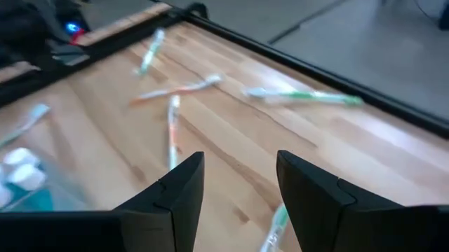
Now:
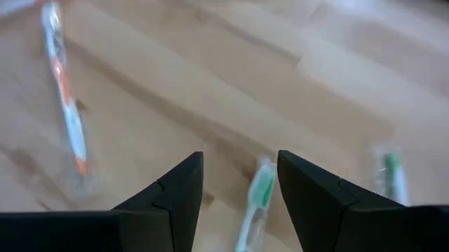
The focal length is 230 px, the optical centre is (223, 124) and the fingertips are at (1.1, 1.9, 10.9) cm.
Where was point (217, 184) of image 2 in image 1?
[252, 211]
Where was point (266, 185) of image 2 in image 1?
[284, 213]
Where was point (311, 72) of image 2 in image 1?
[325, 155]
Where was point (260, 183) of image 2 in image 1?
[281, 212]
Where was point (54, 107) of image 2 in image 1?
[163, 148]
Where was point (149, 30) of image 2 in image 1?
[226, 117]
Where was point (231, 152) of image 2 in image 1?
[265, 192]
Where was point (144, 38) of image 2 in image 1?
[223, 121]
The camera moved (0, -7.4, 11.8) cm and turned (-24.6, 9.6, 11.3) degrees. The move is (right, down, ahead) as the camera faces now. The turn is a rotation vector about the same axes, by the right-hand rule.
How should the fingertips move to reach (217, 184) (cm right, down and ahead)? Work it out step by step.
Match in image 1: (252, 211)
Lens distortion: small
Without the rotation = (252, 211) rotated by (24.6, -9.6, -11.3) degrees = (218, 105)
Shift in y = 105 - 184 = -79 px
Pixels from centre = 105 - 124 = -19 px
Depth = (focal length × move down - pixels from centre × move ahead) / shift = (230 × (-7.4) - (-19) × 11.8) / (-79) = (-1702 - (-224.2)) / (-79) = -1477.8 / (-79) = 18.7 cm
Right of the camera = (x - centre x) × depth / focal length = (217 - 223) × 18.7 / 230 = -0.5 cm
Down from the camera = (y - centre y) × depth / focal length = (184 - 124) × 18.7 / 230 = 4.9 cm
Offset = (right, down, depth) - fingertips = (-0.5, 4.9, 18.7) - (1.1, 1.9, 10.9) = (-1.6, 3.0, 7.8) cm
Between the fingers? no
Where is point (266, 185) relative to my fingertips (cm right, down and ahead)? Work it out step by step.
Match in image 1: (284, 213)
Lens distortion: small
Without the rotation = (284, 213) rotated by (24.6, -9.6, -11.3) degrees = (247, 101)
Shift in y = 101 - 185 = -84 px
Pixels from centre = 101 - 124 = -23 px
Depth = (focal length × move down - pixels from centre × move ahead) / shift = (230 × (-7.4) - (-23) × 11.8) / (-84) = (-1702 - (-271.4)) / (-84) = -1430.6 / (-84) = 17.0 cm
Right of the camera = (x - centre x) × depth / focal length = (266 - 223) × 17.0 / 230 = 3.2 cm
Down from the camera = (y - centre y) × depth / focal length = (185 - 124) × 17.0 / 230 = 4.5 cm
Offset = (right, down, depth) - fingertips = (3.2, 4.5, 17.0) - (1.1, 1.9, 10.9) = (2.1, 2.6, 6.1) cm
Between the fingers? no
